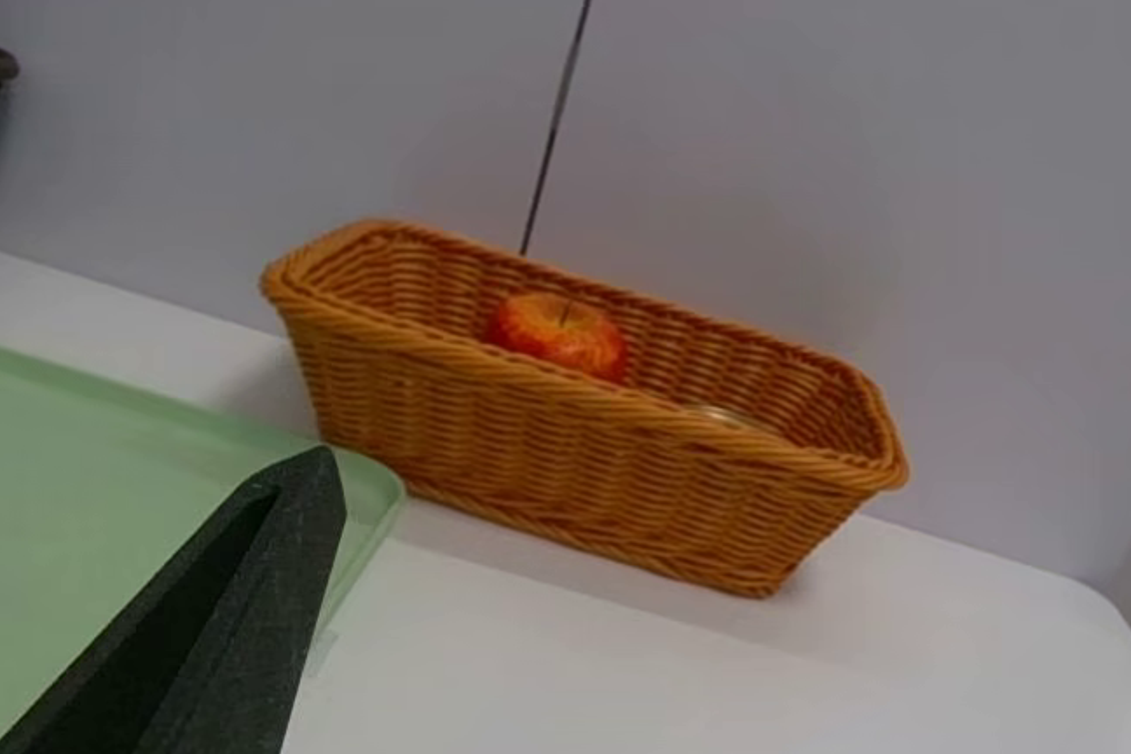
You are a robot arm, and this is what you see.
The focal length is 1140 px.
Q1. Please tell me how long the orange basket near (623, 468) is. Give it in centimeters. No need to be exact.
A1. 26 centimetres

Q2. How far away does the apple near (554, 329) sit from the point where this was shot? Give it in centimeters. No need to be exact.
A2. 57 centimetres

